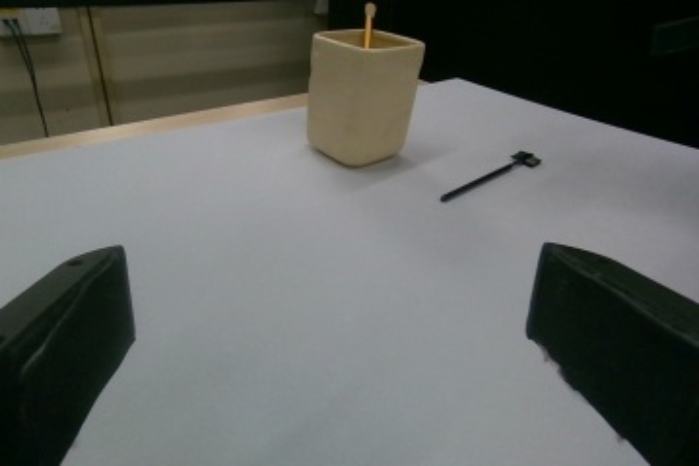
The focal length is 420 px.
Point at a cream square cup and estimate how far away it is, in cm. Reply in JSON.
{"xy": [364, 78], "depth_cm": 35.7}
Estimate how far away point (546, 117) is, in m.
0.56
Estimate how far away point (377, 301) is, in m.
0.26
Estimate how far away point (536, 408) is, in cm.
20.4
